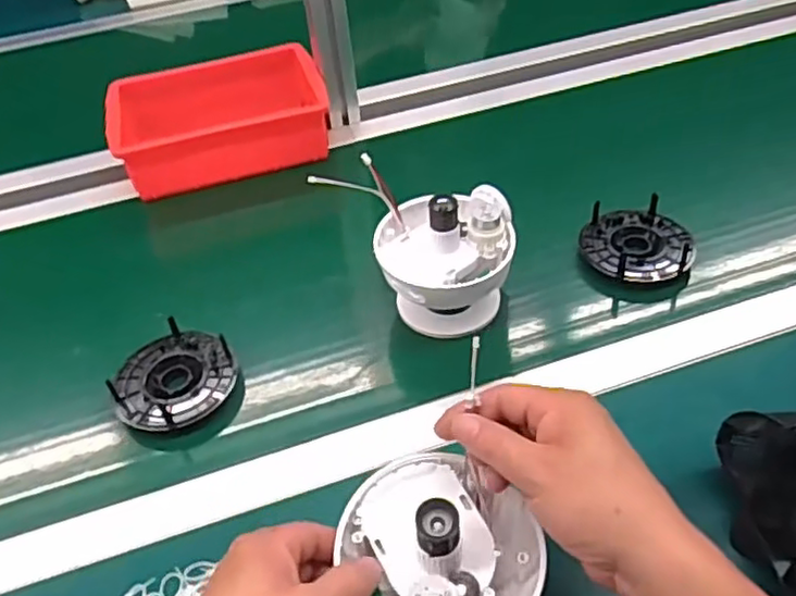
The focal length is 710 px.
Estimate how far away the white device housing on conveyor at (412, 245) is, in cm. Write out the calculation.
Opposite edges: (363, 152), (484, 328)
Real span ≈ 18.9 cm
Span in the image = √((484 - 363)² + (328 - 152)²) = 214 px
Distance = focal length · real span / span in the image = 710 · 18.9 / 214 = 62.7 cm
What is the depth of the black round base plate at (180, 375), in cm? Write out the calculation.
Opposite edges: (129, 428), (222, 335)
Real span ≈ 11.1 cm
Span in the image = √((222 - 129)² + (428 - 335)²) = 132 px
Distance = focal length · real span / span in the image = 710 · 11.1 / 132 = 59.7 cm
